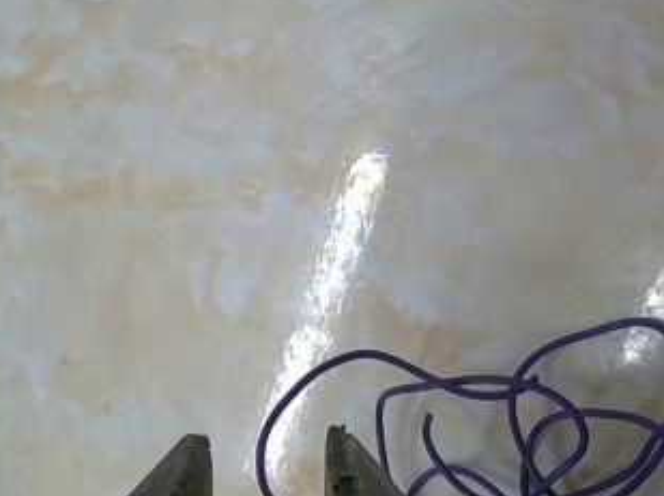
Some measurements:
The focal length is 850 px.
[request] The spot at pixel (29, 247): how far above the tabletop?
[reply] 0.0 centimetres
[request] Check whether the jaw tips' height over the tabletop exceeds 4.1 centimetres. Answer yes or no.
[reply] Yes
